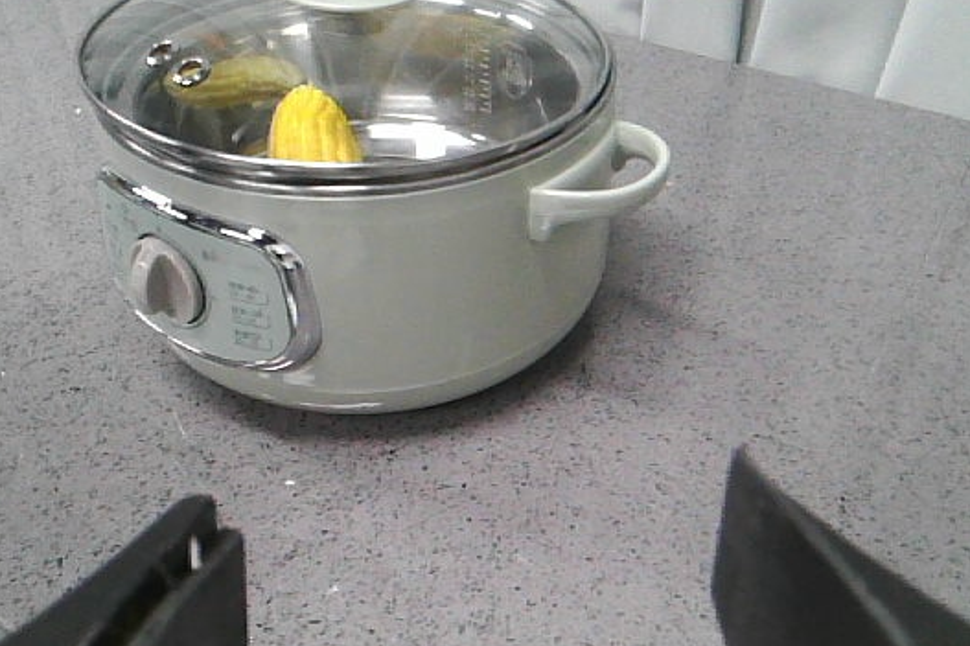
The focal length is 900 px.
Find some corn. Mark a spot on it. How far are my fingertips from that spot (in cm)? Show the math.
Where the fingertips would meet: pixel (479, 555), depth ≈ 11.7 cm
Corn: pixel (308, 129), depth ≈ 45.3 cm
Ahead = object depth - fingertip depth = 45.3 - 11.7 = 33.6 cm
Right of the fingertips ≈ -7.7 cm
Down from the fingertips ≈ -12.0 cm
Distance = sqrt(ahead^2 + right^2 + down^2) = sqrt(33.6^2 + (-7.7)^2 + (-12.0)^2) = 36.5 cm
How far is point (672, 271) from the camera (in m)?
0.520
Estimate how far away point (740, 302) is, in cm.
49.7
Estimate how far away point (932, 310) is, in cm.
49.3
